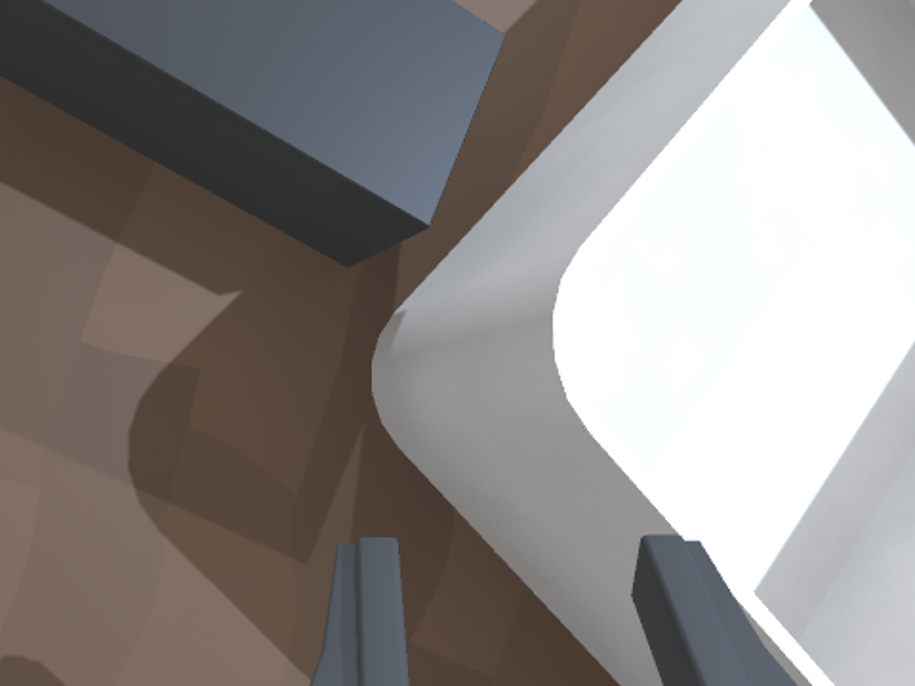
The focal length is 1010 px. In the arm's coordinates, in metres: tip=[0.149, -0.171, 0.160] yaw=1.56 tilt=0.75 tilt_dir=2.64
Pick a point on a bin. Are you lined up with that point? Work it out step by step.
Bin: pixel (706, 340)
Going straight down, the gripper lands at: (302, 537)
Offset right in the picture ≈ 0.124 m
Offset up in the picture ≈ 0.052 m
Picture right, in the arm's axes = (cos(yaw), sin(yaw)) = (cos(1.56), sin(1.56)) = (0.011, 1.000)
Picture up, in the arm's axes = (-sin(yaw), cos(yaw)) = (-1.000, 0.011)
Move = offset right * picture right + offset up * picture up = 0.124 * (0.011, 1.000) + 0.052 * (-1.000, 0.011) = (-0.051, 0.125) m
Target = tip + move = (0.149, -0.171) + (-0.051, 0.125) = (0.098, -0.046) m
Distance to move = sqrt((-0.051)^2 + 0.125^2) = 0.135 m
Lined up (within 0.02 m)? 0.135 >= 0.02, so no
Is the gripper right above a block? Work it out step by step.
Block: pixel (260, 98)
Going straight down, the gripper lands at: (302, 537)
Offset right in the picture ≈ -0.024 m
Offset up in the picture ≈ 0.090 m
Picture right, in the arm's axes = (cos(yaw), sin(yaw)) = (cos(1.56), sin(1.56)) = (0.011, 1.000)
Picture up, in the arm's axes = (-sin(yaw), cos(yaw)) = (-1.000, 0.011)
Move = offset right * picture right + offset up * picture up = -0.024 * (0.011, 1.000) + 0.090 * (-1.000, 0.011) = (-0.090, -0.023) m
Target = tip + move = (0.149, -0.171) + (-0.090, -0.023) = (0.059, -0.194) m
Distance to move = sqrt((-0.090)^2 + (-0.023)^2) = 0.093 m
Lined up (within 0.02 m)? 0.093 >= 0.02, so no
